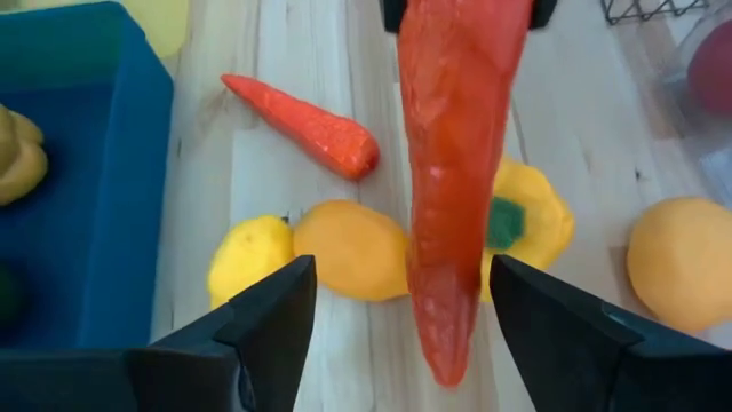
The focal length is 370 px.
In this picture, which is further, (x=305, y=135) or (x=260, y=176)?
(x=260, y=176)

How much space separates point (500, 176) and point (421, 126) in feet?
0.361

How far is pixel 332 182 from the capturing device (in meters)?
0.276

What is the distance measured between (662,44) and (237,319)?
0.366 metres

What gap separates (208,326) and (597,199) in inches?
10.58

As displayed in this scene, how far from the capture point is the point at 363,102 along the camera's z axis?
0.293 m

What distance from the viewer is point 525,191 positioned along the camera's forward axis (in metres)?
0.186

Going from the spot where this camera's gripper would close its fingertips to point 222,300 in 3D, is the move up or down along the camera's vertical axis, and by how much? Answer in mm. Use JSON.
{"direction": "down", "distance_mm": 35}

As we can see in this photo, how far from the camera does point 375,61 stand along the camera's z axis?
0.997 ft

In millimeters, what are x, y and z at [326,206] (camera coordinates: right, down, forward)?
(-26, -2, 222)

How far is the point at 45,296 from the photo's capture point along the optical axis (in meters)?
0.268

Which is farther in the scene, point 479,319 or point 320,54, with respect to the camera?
point 320,54

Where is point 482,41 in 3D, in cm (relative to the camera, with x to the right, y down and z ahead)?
(2.6, -3.9, 8.5)

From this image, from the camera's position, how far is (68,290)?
0.881ft

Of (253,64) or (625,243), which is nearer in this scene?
(625,243)

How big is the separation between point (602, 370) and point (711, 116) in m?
0.283

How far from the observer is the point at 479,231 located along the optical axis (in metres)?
0.103

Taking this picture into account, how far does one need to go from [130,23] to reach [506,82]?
27.6 cm

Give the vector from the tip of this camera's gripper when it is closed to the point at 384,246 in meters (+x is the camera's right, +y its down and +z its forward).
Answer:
(-0.001, 0.002, 0.100)

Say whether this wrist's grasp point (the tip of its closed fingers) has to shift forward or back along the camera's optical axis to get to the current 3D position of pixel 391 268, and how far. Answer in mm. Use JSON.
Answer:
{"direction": "forward", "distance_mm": 99}

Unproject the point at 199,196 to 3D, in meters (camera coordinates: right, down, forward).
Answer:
(-0.130, -0.010, 0.282)

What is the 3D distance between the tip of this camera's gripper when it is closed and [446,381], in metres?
0.039

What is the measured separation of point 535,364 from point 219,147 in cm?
27.5

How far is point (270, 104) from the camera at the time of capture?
27.6 centimetres

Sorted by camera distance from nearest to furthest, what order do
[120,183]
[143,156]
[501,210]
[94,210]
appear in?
[501,210] → [120,183] → [143,156] → [94,210]

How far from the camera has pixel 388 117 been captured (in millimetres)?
288

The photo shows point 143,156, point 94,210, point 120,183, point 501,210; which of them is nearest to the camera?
point 501,210
